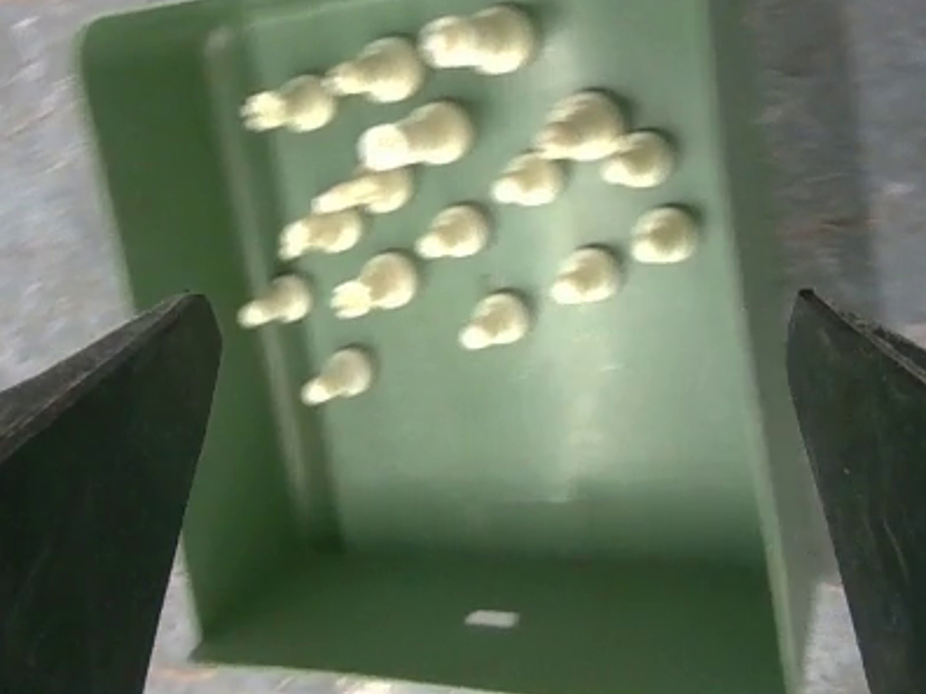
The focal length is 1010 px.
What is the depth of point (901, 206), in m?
0.27
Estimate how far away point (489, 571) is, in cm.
33.0
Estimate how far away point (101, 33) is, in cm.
28.7
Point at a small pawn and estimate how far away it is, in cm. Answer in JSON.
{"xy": [382, 75], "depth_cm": 31.2}
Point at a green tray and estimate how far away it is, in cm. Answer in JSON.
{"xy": [499, 526], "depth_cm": 33.4}
